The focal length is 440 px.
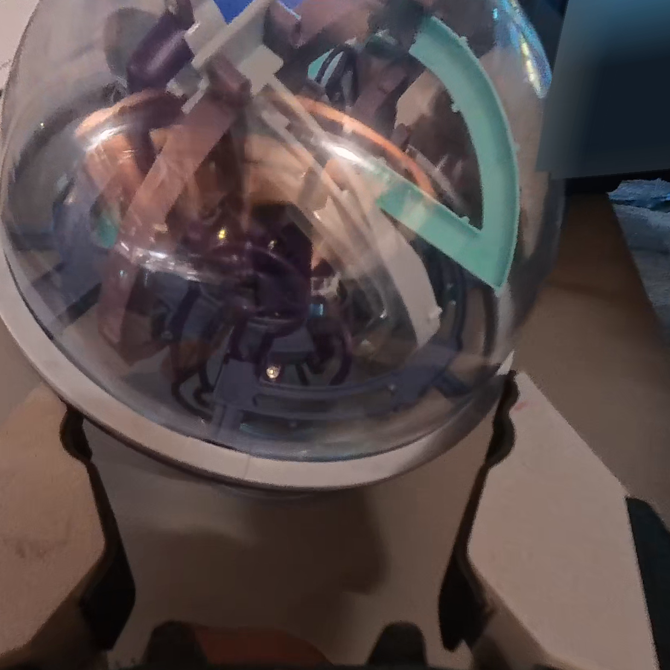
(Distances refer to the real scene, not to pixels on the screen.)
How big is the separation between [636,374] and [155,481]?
253mm

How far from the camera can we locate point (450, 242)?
3.68 inches

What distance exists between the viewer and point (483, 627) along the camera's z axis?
0.207ft

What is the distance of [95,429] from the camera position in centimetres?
18.9

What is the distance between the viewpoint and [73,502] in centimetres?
7.1

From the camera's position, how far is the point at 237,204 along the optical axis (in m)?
0.085

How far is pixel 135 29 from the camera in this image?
0.300 ft

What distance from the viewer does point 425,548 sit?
0.561 ft

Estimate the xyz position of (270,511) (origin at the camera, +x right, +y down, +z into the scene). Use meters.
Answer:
(-0.028, 0.075, 0.173)

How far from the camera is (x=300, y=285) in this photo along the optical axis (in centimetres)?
8.6

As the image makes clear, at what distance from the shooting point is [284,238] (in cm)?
8.5

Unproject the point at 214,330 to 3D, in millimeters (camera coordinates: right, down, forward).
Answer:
(-24, 0, 85)

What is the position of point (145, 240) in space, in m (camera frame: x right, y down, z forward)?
(-0.037, -0.017, 0.084)
